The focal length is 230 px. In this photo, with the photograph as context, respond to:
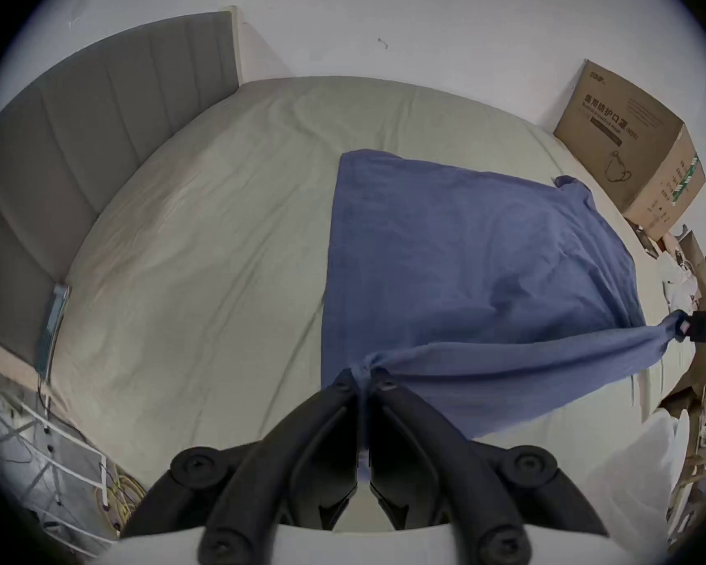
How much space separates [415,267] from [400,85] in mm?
847

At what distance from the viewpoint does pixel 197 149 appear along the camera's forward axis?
367 mm

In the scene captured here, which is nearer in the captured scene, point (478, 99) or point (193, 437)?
point (193, 437)

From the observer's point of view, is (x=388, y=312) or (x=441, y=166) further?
(x=441, y=166)

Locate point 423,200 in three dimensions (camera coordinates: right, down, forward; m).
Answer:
(0.098, -0.113, 0.301)

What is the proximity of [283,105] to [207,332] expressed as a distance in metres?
0.59

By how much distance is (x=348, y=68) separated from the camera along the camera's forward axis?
2.228 feet

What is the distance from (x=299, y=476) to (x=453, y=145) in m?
0.54

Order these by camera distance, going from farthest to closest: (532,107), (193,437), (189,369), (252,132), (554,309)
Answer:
(532,107) → (252,132) → (554,309) → (189,369) → (193,437)

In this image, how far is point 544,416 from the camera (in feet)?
0.53

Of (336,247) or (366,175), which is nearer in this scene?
(336,247)

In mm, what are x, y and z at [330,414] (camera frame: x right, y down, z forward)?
(-8, 46, 74)

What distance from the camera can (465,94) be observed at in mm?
709

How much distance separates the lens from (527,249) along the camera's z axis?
27.3 centimetres

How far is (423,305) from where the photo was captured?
22.2 centimetres

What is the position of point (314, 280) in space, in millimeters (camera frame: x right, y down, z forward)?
(-38, -2, 229)

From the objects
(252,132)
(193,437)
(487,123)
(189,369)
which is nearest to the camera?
(193,437)

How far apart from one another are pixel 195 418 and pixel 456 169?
1.619 feet

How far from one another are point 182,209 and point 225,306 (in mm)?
188

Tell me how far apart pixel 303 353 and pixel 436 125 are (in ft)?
1.86

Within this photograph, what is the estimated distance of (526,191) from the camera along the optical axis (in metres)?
0.35

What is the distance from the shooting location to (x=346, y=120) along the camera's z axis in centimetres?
43.1

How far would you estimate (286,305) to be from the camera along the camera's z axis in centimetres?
21.4
